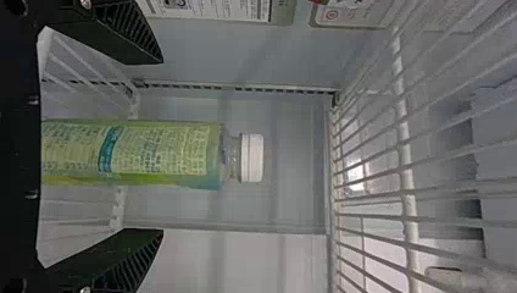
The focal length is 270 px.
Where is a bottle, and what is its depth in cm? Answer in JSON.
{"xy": [98, 151], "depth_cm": 19.3}
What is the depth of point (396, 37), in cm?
20.6
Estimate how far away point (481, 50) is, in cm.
26.5
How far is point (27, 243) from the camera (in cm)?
7.6
